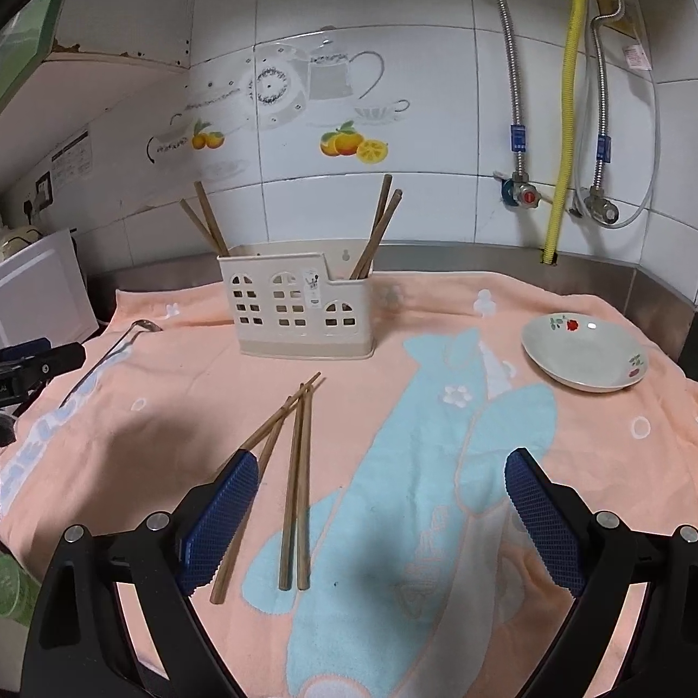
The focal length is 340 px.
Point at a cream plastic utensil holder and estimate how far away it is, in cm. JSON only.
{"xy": [293, 297], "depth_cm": 38.7}
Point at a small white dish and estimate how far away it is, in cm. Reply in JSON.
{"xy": [589, 353], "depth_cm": 40.6}
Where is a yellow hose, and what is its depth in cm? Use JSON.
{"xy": [570, 121], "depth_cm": 31.4}
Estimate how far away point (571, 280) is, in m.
0.468
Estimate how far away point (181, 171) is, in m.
0.432
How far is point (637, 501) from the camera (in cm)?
21.2
